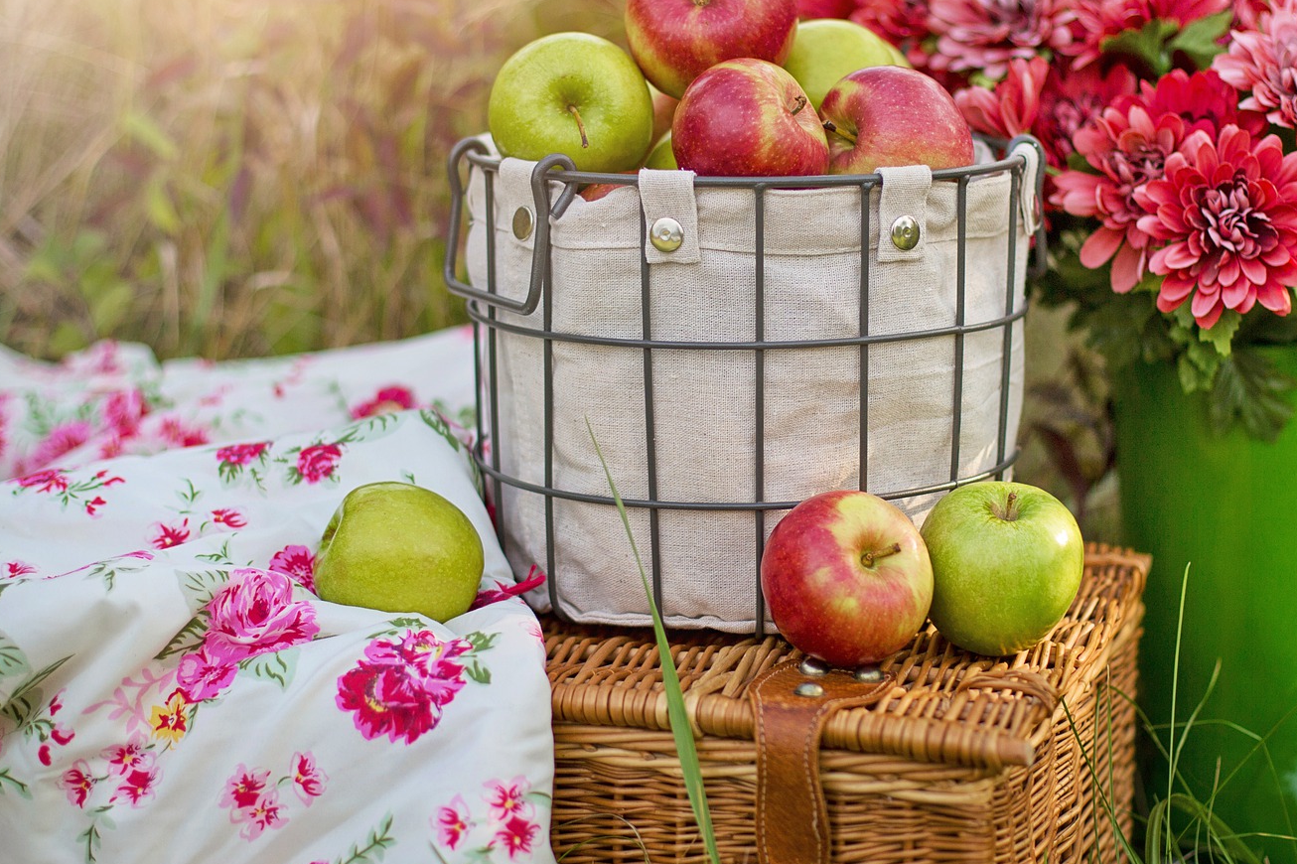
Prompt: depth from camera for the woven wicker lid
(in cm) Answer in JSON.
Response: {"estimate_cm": 74.2}

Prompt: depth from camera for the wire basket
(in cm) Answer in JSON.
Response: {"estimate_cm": 81.4}

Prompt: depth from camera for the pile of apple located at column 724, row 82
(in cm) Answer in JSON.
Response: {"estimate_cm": 80.8}

